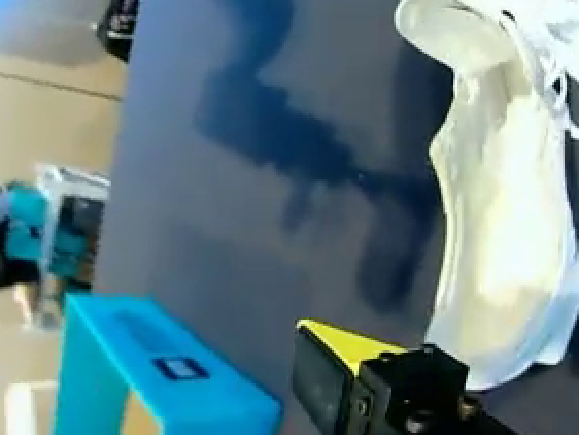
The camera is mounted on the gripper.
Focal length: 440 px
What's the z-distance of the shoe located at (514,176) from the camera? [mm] 256 millimetres
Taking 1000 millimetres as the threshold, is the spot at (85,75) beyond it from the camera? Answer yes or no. Yes
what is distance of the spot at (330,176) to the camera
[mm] 436 millimetres
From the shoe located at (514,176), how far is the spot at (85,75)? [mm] 2255 millimetres
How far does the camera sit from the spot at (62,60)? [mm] 1916 millimetres
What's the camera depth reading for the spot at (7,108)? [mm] 1808 millimetres
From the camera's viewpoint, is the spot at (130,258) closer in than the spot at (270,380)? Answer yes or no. No
